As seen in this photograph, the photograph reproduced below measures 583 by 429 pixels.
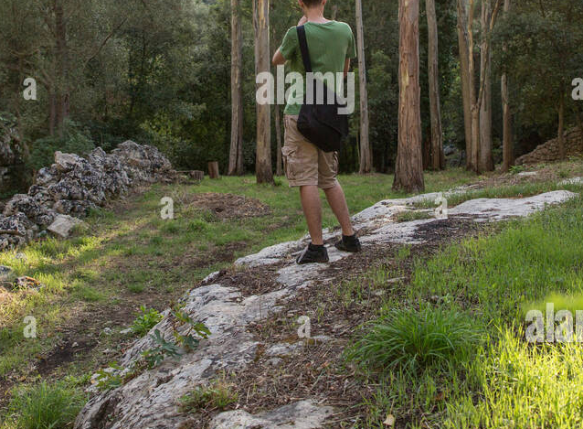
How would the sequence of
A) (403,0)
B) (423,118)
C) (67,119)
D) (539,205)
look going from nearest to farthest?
(539,205) → (403,0) → (67,119) → (423,118)

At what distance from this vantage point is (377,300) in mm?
4331

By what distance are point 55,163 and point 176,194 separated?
3.34 meters

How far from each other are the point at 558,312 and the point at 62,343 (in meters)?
4.97

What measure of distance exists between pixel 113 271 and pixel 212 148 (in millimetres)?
27034

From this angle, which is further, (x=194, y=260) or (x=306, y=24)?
(x=194, y=260)

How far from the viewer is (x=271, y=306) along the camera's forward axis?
4836 millimetres

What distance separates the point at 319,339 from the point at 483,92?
16926 mm

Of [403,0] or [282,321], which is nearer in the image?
[282,321]

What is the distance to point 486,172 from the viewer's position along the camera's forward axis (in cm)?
1916

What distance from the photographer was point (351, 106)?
590 centimetres

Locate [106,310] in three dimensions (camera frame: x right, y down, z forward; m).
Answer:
(-2.18, 1.10, 7.67)

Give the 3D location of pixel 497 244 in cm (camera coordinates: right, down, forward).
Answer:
(170, 23, 517)

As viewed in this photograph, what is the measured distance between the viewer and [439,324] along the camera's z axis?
129 inches

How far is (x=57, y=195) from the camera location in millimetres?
13789

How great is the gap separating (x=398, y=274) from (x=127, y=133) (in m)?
25.4

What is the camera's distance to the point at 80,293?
822cm

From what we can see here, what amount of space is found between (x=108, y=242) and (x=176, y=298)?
397cm

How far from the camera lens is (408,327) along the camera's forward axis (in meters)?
3.28

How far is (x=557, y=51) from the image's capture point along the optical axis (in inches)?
671

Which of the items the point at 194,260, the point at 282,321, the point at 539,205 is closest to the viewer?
the point at 282,321

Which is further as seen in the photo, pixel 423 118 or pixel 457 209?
pixel 423 118

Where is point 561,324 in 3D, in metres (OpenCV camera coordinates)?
(1.45, 0.57, 3.41)
